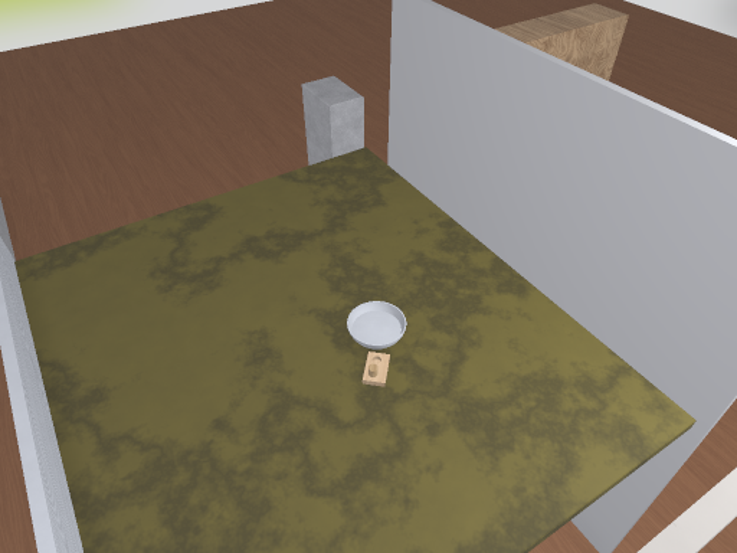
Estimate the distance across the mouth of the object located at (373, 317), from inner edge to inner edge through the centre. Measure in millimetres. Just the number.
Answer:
115
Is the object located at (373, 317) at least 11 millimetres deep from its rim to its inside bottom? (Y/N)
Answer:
Y
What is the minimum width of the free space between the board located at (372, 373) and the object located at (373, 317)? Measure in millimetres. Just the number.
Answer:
9
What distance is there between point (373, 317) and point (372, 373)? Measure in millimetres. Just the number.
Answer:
159
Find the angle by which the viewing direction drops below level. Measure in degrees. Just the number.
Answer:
44
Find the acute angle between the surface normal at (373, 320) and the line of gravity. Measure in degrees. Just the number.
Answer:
0
